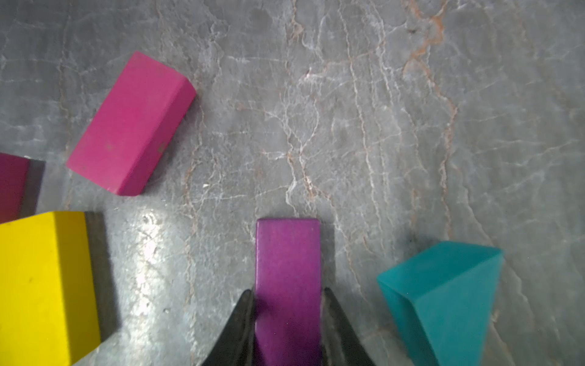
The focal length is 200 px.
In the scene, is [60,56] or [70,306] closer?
[70,306]

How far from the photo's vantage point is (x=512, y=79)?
0.388ft

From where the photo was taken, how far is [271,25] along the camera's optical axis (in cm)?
11.9

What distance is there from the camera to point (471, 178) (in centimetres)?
11.1

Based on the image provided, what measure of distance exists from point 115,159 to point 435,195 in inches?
6.24

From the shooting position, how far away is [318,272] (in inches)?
3.49

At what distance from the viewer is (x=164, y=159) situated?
0.354 ft

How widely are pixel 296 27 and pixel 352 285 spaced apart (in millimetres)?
136

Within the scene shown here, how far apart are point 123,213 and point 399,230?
142 mm

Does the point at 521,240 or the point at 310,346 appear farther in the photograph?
the point at 521,240

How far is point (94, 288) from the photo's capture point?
100 mm

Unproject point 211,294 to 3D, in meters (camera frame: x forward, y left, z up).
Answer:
(0.100, 0.037, -0.051)

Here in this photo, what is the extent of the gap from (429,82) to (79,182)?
0.196m

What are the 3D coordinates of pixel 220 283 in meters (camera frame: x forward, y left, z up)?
(0.101, 0.033, -0.046)

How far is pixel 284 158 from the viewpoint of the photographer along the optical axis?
0.359ft

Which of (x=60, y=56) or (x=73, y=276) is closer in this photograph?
(x=73, y=276)

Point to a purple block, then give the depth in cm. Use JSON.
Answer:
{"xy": [287, 250], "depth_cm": 8.9}

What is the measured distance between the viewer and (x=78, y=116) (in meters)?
0.109
